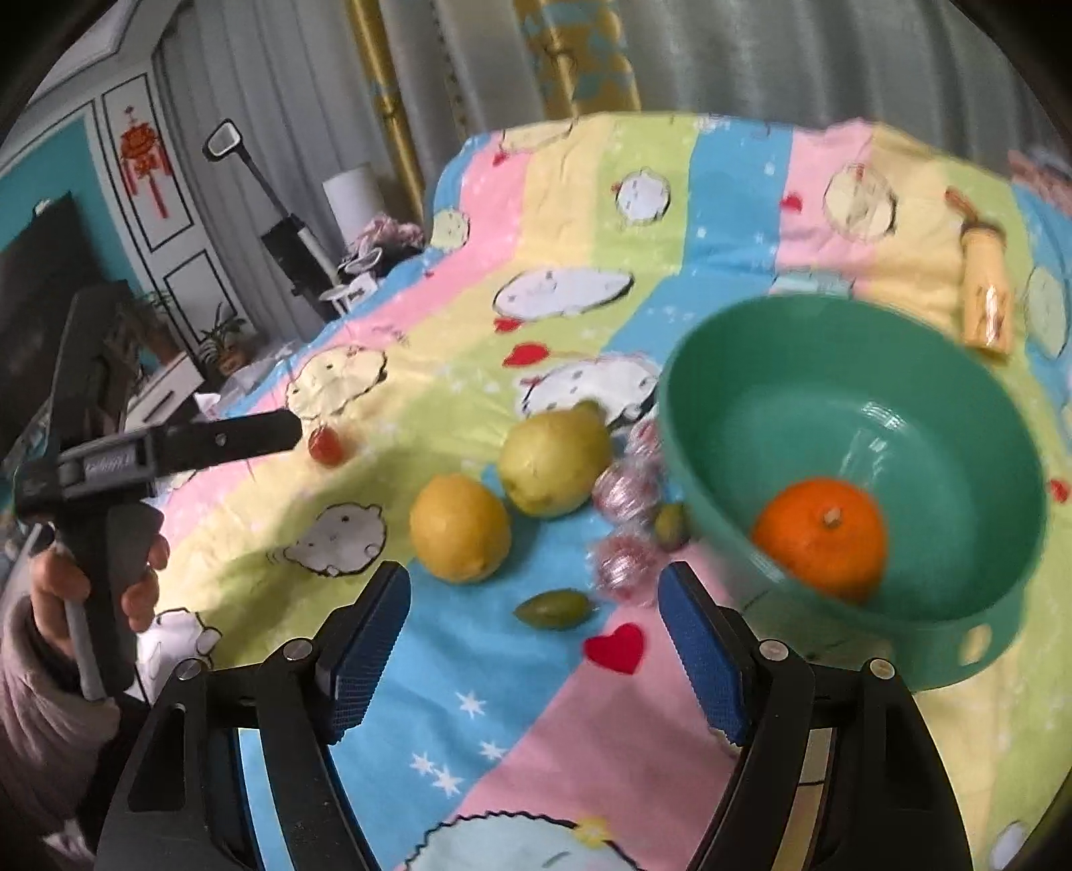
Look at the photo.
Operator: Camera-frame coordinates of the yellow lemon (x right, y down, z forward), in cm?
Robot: -3.4, 3.3, 19.0
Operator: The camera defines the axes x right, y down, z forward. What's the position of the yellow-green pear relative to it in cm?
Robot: 1.0, 0.2, 20.5
